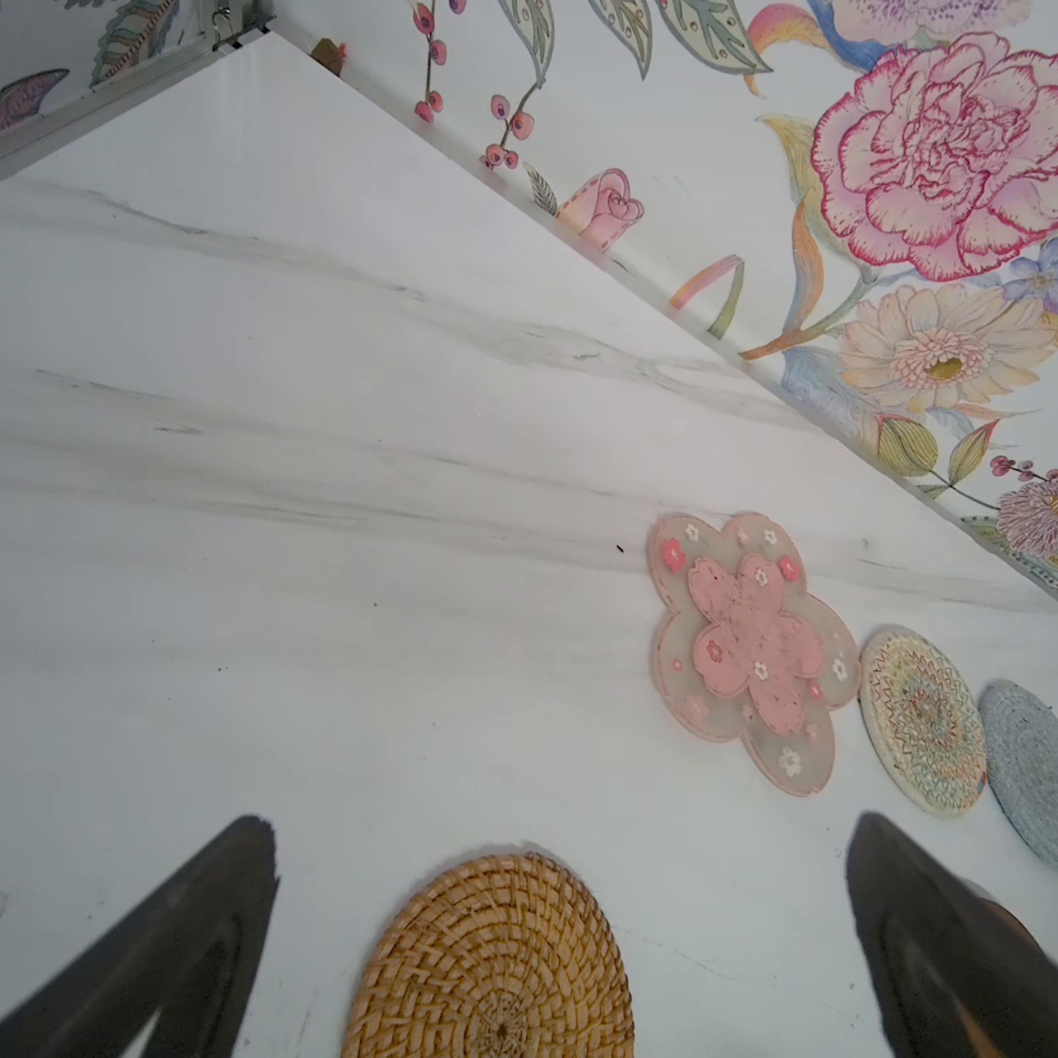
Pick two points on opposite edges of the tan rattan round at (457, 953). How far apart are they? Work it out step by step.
True span ≈ 9.5 cm
Endpoints: (370, 953), (620, 953)
Apparent span = 620 − 370 = 250 px
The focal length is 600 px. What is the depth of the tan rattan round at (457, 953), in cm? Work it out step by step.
Depth = focal length × true span ÷ apparent span = 600 × 9.5 ÷ 250 = 22.8 cm
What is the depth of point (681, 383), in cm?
41.0
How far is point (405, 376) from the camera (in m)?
0.312
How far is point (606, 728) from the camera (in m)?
0.278
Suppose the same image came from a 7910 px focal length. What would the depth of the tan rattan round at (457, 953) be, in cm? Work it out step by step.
Depth = focal length × true span ÷ apparent span = 7910 × 9.5 ÷ 250 = 300.6 cm
